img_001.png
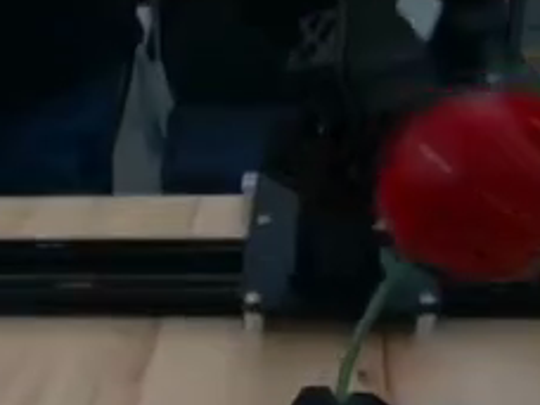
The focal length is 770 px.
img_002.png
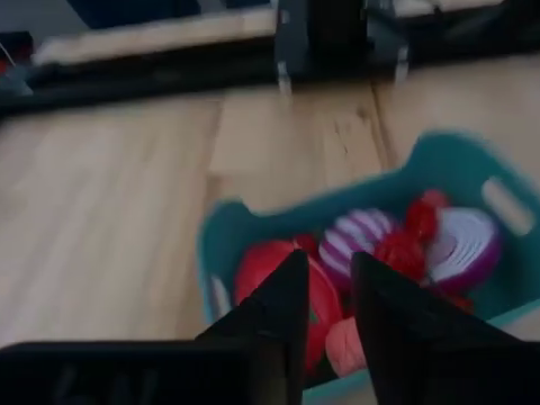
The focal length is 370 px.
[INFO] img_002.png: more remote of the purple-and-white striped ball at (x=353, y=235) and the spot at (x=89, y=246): spot at (x=89, y=246)
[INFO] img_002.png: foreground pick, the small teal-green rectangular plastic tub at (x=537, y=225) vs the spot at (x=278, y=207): small teal-green rectangular plastic tub at (x=537, y=225)
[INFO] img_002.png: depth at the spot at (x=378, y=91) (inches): 12.9
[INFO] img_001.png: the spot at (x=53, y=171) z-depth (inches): 35.2
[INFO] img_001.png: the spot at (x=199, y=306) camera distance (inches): 19.7
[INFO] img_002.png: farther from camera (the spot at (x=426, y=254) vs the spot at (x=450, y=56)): spot at (x=450, y=56)
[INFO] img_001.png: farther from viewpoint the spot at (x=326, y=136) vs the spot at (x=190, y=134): spot at (x=190, y=134)
